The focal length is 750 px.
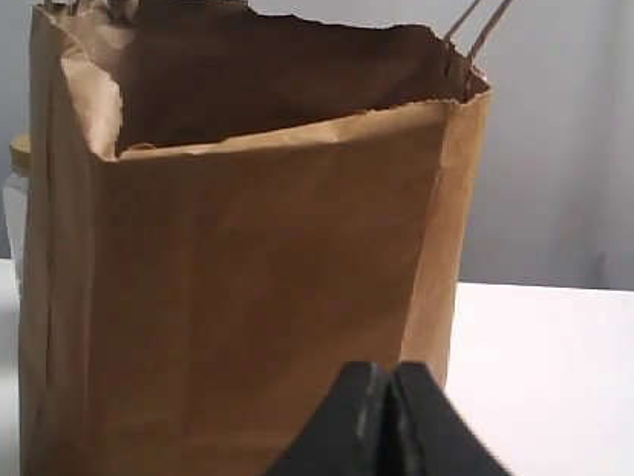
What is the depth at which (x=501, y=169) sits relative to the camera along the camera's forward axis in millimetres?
900

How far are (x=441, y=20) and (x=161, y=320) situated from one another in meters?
0.700

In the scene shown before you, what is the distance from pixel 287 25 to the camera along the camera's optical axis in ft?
1.393

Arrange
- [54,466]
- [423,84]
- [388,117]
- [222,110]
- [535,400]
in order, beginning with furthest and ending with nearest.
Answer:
[535,400]
[222,110]
[423,84]
[54,466]
[388,117]

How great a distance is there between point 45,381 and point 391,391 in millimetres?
230

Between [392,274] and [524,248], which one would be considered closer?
[392,274]

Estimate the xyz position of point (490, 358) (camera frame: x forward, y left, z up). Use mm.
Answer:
(580, -135, -94)

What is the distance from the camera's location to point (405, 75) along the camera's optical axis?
0.403 metres

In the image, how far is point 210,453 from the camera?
276mm

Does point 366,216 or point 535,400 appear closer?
point 366,216

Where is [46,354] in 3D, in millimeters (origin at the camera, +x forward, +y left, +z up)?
(296, 102, -44)

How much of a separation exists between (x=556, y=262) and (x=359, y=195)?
728 mm

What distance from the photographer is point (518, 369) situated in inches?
22.26

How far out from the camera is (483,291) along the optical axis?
2.258 feet

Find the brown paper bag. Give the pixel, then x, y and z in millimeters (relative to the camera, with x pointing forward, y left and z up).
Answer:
(241, 293), at (251, 25, -18)

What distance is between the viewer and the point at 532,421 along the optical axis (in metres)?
0.505

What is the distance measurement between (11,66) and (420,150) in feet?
2.791

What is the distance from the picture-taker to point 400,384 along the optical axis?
105 millimetres
